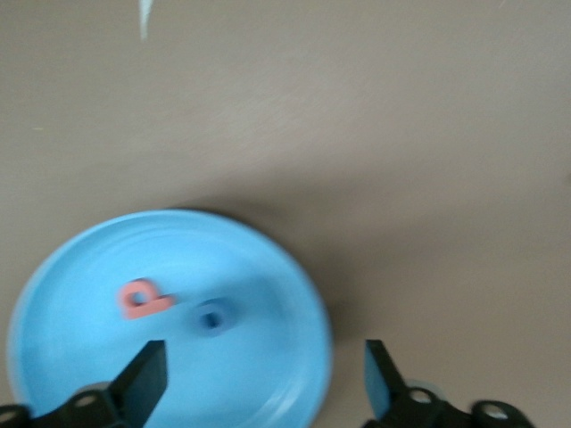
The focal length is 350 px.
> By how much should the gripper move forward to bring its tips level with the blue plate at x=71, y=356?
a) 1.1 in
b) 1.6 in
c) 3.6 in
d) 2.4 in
d
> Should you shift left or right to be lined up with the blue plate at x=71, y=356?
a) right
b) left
b
